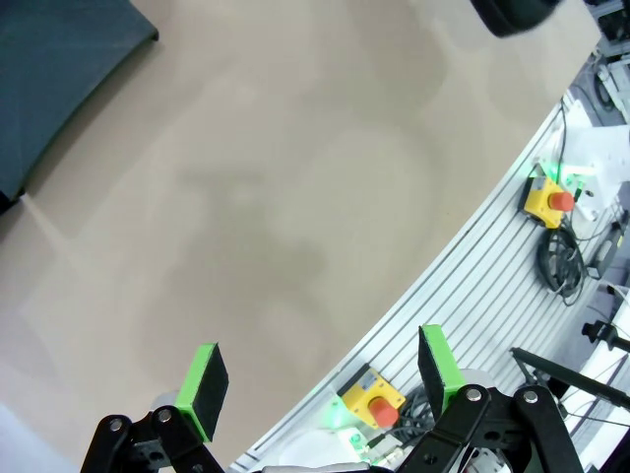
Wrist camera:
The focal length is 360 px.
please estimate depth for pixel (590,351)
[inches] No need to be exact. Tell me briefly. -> In this image, the depth of pixel (590,351) is roughly 29 inches.
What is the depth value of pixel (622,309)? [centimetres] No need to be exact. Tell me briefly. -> Along the camera's viewing axis, pixel (622,309) is 64 centimetres out.
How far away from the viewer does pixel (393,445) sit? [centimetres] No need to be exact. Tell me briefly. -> Pixel (393,445) lies at roughly 57 centimetres from the camera.
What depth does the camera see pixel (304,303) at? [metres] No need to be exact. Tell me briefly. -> The camera is separated from pixel (304,303) by 0.39 metres.
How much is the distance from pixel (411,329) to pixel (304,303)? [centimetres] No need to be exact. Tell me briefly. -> In the real scene, pixel (411,329) and pixel (304,303) are separated by 28 centimetres, point to point.
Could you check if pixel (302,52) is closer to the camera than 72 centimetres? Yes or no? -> Yes
